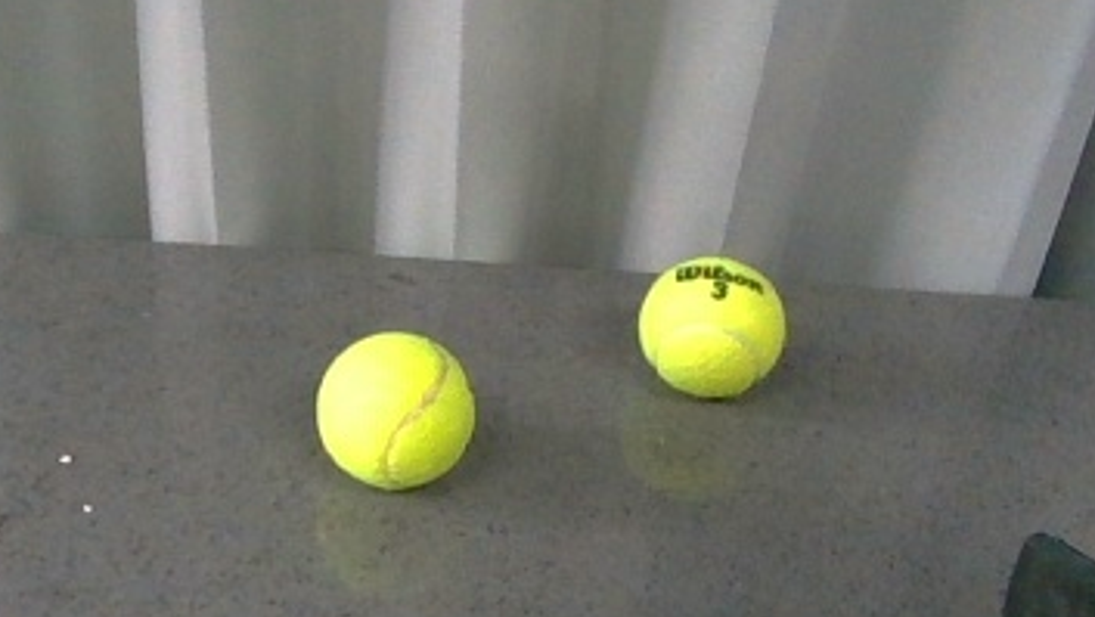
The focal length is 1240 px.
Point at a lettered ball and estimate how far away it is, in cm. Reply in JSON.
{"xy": [708, 320], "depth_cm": 58.1}
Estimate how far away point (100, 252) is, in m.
0.711
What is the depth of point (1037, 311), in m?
0.710
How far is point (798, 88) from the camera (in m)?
0.661
